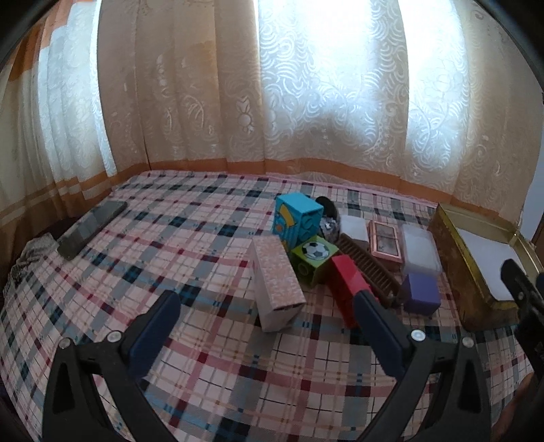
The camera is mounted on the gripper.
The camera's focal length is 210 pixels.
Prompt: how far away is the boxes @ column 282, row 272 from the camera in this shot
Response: 16.2 cm.

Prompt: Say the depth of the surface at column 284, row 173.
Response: 40.7 cm.

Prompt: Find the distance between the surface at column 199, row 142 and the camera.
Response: 41.0 cm.

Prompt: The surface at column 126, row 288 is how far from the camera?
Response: 19.2 cm.

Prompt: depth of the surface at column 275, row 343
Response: 15.3 cm.

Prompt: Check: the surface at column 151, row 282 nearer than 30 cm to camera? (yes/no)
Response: Yes.

